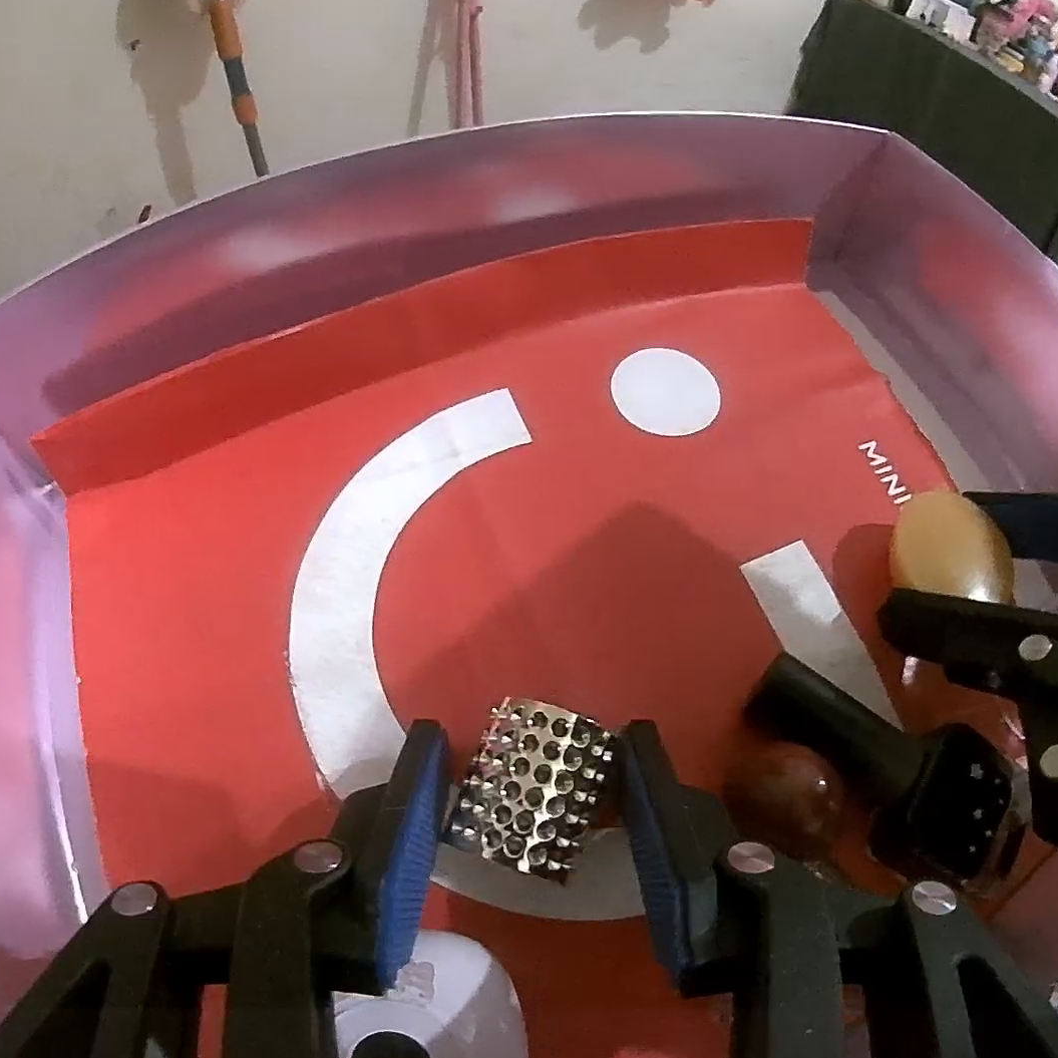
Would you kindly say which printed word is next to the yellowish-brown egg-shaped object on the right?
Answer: The word "MINI".
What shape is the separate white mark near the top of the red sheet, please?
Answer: It is a round, oval-like dot.
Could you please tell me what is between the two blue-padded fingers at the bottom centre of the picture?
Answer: It is a shiny metallic object covered in small holes and raised bumps.
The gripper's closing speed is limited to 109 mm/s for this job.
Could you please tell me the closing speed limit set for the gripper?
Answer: 109 mm/s
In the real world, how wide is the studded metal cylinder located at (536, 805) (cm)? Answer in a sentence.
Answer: Measured across, the studded metal cylinder located at (536, 805) comes to 2.5 cm.
